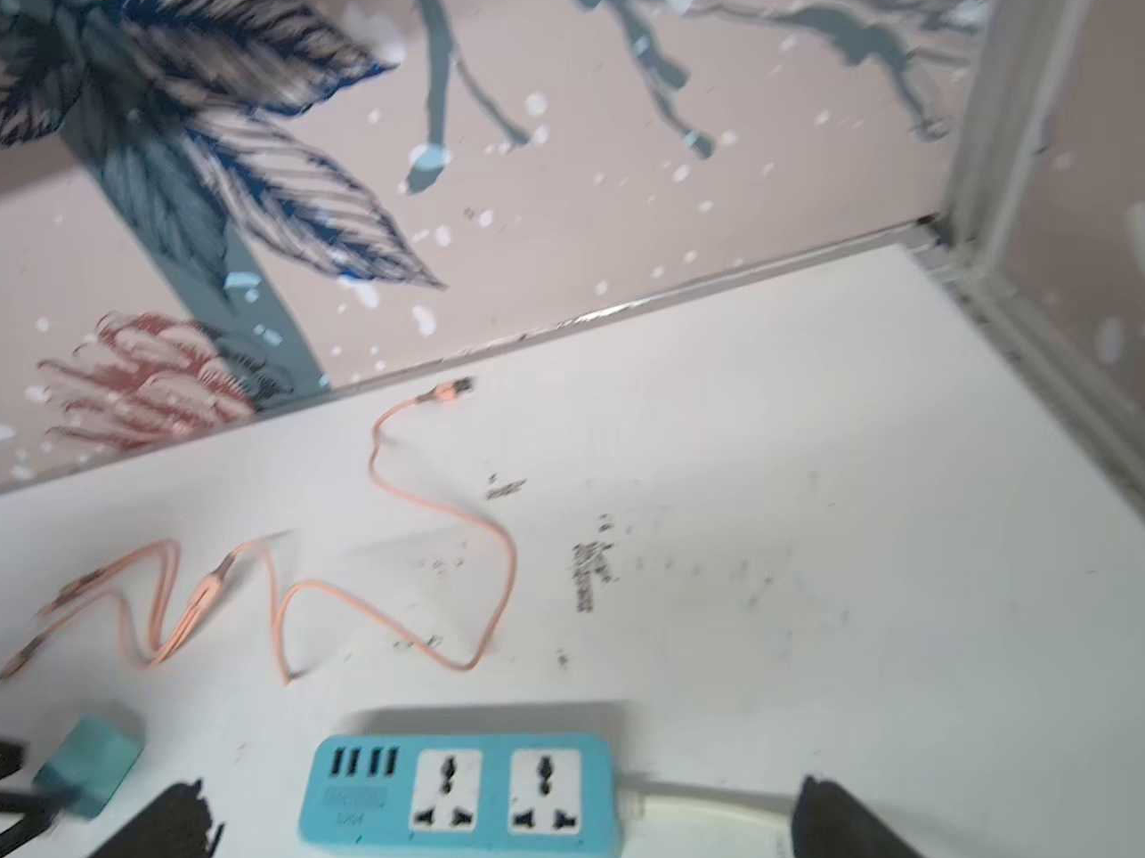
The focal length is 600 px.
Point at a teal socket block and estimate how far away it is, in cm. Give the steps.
Pixel: (94, 757)
Endpoints: (61, 746), (119, 786)
Apparent size = sqrt((119 - 61)^2 + (786 - 746)^2) = 70 px
Real size: about 4.3 cm
Depth = focal length * real size / apparent size = 600 * 4.3 / 70 = 36.9 cm
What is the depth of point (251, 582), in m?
0.451
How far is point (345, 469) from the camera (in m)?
0.496
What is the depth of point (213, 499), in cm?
51.9
